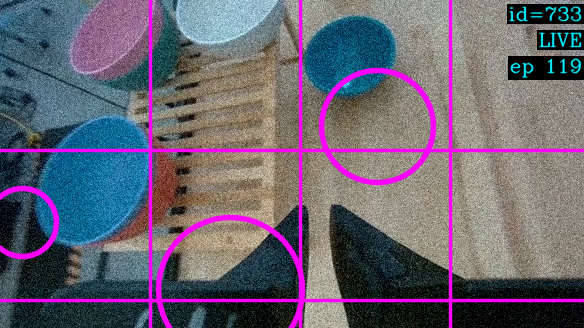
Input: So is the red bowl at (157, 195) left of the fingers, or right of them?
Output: left
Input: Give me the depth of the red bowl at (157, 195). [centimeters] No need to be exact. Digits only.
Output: 33
